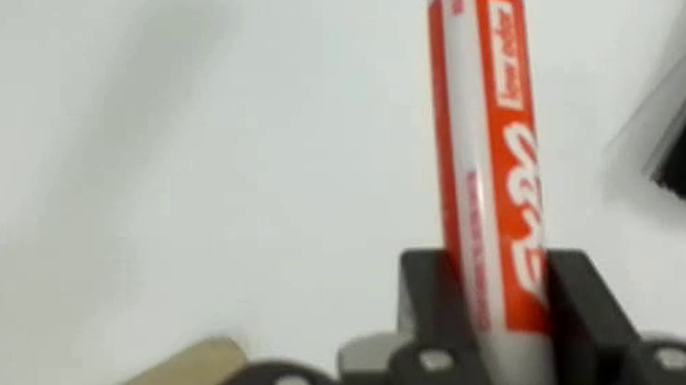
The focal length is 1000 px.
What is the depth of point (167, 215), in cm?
28.1
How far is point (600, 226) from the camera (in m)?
0.276
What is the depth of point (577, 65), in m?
0.265
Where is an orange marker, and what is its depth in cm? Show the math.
Position in the image: (486, 123)
Edges: (444, 228), (543, 219)
Apparent size = sqrt((543 - 444)^2 + (228 - 219)^2) = 99 px
True size ≈ 1.6 cm
Distance from the camera = focal length * true size / apparent size = 1000 * 1.6 / 99 = 16.2 cm
